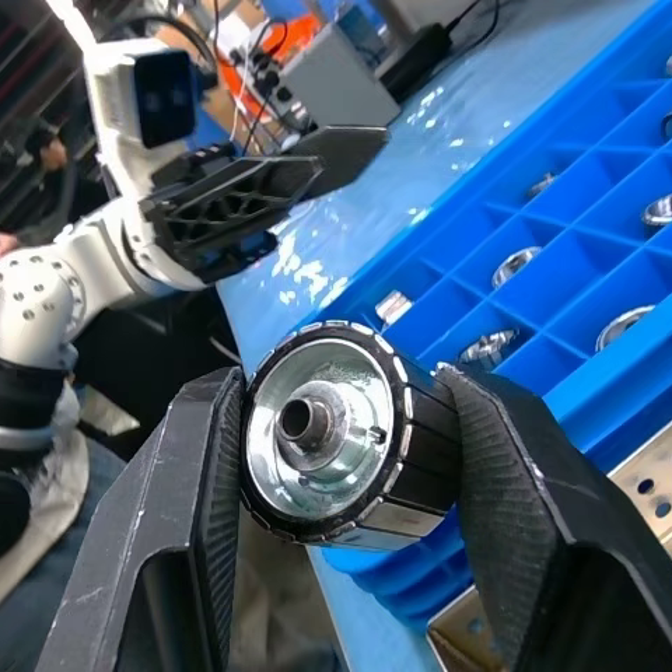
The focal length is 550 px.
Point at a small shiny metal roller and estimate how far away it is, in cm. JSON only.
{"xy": [517, 259], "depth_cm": 30.0}
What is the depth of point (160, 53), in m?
0.238
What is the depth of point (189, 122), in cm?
25.7
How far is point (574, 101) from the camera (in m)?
0.348
